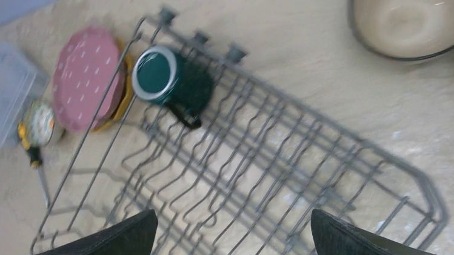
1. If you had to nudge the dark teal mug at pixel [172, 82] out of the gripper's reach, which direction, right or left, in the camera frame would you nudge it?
left
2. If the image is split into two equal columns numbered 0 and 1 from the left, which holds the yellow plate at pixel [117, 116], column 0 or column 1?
column 0
